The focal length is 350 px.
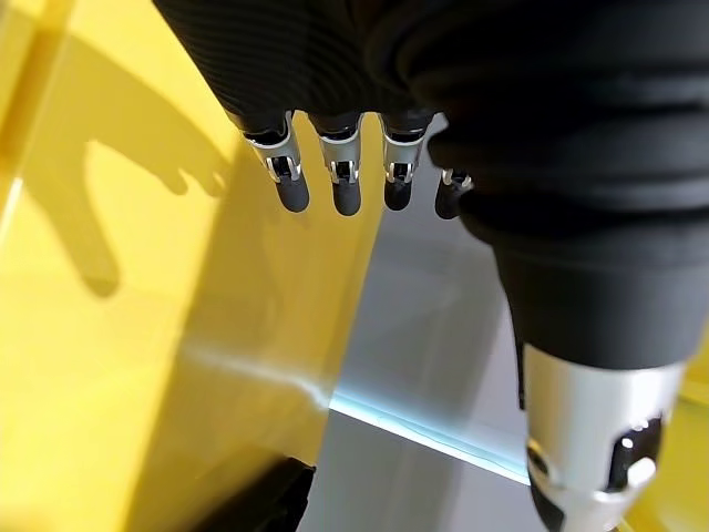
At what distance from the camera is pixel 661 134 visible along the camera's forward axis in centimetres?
4.4

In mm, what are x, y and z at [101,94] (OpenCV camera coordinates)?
(-110, -81, 146)

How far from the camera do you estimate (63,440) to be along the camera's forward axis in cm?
16.6

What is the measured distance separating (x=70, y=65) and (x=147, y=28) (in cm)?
4.1

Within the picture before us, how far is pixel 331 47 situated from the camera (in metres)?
0.076

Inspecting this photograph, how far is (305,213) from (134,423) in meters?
0.207

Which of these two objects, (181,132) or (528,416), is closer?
(528,416)

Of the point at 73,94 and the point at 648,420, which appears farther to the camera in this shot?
the point at 73,94

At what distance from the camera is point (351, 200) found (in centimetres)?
18.9

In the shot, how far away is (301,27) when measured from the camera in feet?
0.235

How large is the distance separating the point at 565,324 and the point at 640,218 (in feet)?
0.065

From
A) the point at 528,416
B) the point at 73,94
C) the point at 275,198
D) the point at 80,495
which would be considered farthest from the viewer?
the point at 275,198

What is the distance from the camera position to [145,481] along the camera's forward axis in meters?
0.218

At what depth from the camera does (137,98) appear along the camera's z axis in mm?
160

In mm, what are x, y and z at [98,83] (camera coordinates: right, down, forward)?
(-110, -84, 144)

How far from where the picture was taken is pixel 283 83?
9.0 cm

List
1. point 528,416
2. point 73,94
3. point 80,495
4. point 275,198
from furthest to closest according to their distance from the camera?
1. point 275,198
2. point 80,495
3. point 73,94
4. point 528,416

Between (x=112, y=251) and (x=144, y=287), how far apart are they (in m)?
0.026

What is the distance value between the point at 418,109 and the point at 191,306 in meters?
0.178

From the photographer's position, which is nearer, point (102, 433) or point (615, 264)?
point (615, 264)

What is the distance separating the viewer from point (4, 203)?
0.127m

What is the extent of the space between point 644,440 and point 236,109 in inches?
4.98

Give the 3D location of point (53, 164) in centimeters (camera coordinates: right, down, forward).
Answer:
(-12.2, -4.8, 13.8)
